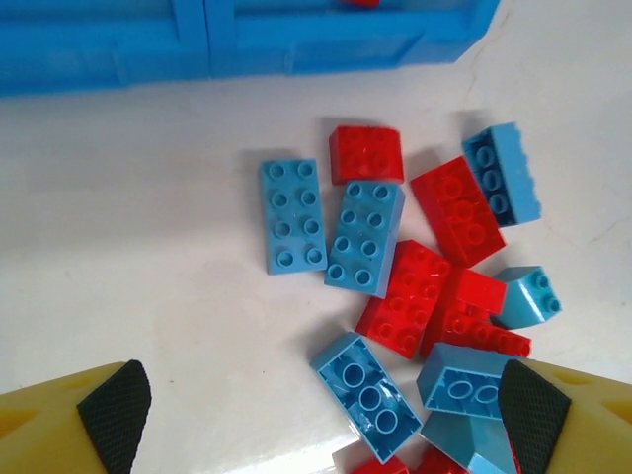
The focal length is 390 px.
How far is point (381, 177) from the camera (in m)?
0.232
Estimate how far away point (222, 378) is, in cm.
21.4
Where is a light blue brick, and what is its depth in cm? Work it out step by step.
Location: (350, 370)
Edge pixels: (331, 345), (402, 443)
Apparent size = sqrt((402 - 331)^2 + (443 - 345)^2) = 121 px
True size ≈ 6.6 cm
Distance = focal length * true size / apparent size = 390 * 6.6 / 121 = 21.3 cm
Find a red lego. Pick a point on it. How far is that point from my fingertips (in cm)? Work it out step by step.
Where the fingertips would meet: at (322, 381), depth ≈ 9.4 cm
Red lego: at (448, 195), depth ≈ 23.9 cm
Forward = object depth - fingertip depth = 23.9 - 9.4 = 14.5 cm
Right of the fingertips ≈ 8.0 cm
Down from the fingertips ≈ -6.0 cm
Total distance = sqrt(forward^2 + right^2 + down^2) = sqrt(14.5^2 + 8.0^2 + (-6.0)^2) = 17.6 cm
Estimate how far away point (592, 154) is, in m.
0.298
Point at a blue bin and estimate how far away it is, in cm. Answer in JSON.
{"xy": [60, 44], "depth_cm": 16.0}
